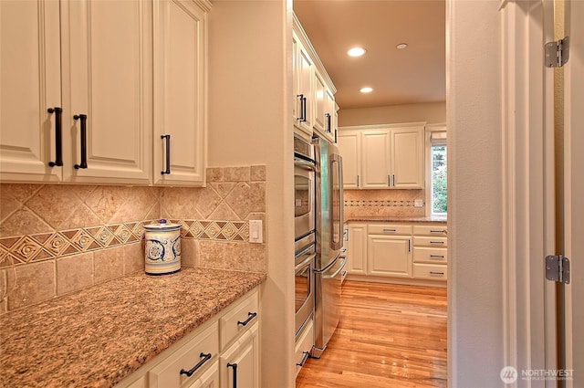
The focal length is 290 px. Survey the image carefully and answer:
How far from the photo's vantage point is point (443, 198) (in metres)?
4.66

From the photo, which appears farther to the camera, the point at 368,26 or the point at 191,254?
the point at 368,26

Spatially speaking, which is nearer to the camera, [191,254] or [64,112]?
[64,112]

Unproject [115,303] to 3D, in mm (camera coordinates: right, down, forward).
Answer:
(-663, 411, 1103)

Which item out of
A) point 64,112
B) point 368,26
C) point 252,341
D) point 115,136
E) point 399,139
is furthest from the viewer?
point 399,139

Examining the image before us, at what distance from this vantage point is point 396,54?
9.70 feet

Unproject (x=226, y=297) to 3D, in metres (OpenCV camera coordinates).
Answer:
(-0.27, 0.42, 1.20)

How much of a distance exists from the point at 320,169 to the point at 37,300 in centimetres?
178

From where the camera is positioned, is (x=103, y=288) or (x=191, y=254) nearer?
(x=103, y=288)

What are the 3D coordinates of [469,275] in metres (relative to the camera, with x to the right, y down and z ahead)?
(0.77, 0.35, 1.27)

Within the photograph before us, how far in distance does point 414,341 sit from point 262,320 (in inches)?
66.8

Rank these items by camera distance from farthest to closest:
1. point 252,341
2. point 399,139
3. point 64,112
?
point 399,139, point 252,341, point 64,112

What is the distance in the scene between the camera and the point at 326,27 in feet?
8.10

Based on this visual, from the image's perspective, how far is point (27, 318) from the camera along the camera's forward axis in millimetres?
977

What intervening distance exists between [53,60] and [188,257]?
1081mm

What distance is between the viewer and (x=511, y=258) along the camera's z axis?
1170mm

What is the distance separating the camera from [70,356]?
0.75 m

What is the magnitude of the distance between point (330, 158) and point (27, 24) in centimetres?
198

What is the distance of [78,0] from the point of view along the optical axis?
0.97m

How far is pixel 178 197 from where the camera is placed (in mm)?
1675

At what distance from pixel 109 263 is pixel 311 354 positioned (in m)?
1.67

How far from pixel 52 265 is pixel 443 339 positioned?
9.42 feet

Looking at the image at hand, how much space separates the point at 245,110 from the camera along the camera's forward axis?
1565 millimetres
